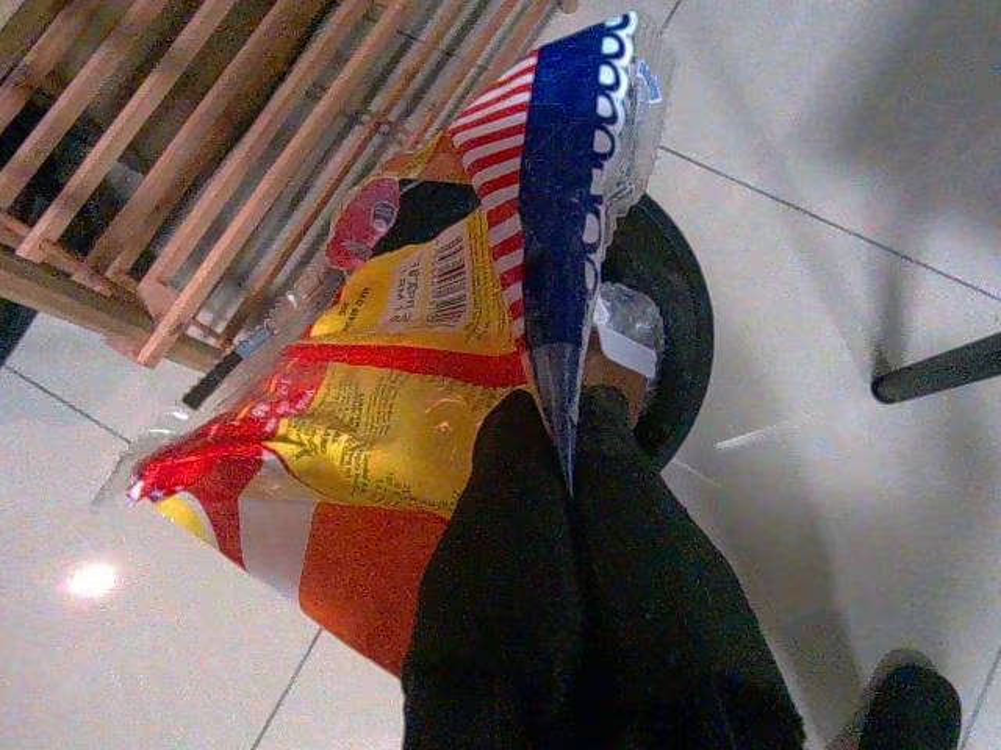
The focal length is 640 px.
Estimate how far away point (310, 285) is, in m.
0.213
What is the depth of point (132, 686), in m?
0.603
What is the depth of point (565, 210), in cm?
9.4
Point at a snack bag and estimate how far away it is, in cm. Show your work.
Location: (324, 480)
Opposite edges: (267, 582), (663, 82)
Apparent size = √((663 - 267)² + (582 - 82)²) = 638 px
True size ≈ 12.4 cm
Depth = focal length · true size / apparent size = 640 · 12.4 / 638 = 12.4 cm
